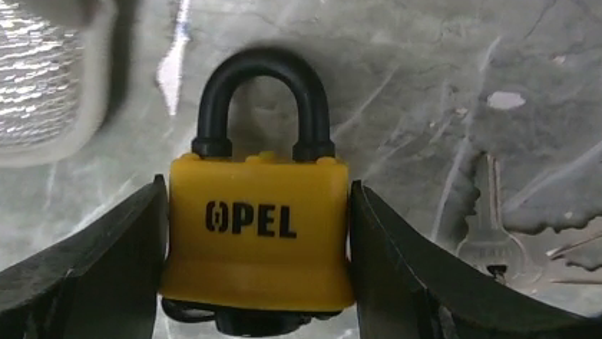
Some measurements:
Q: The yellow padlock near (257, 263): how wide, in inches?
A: Around 1.7 inches, I'd say.
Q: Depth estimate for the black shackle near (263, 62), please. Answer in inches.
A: 5.5 inches or so.
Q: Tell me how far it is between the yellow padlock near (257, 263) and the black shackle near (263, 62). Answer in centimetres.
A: Just about 4.8 centimetres.
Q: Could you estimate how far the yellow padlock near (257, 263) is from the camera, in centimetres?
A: 13.4 centimetres, roughly.
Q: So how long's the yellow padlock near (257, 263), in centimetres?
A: My estimate is 7.0 centimetres.
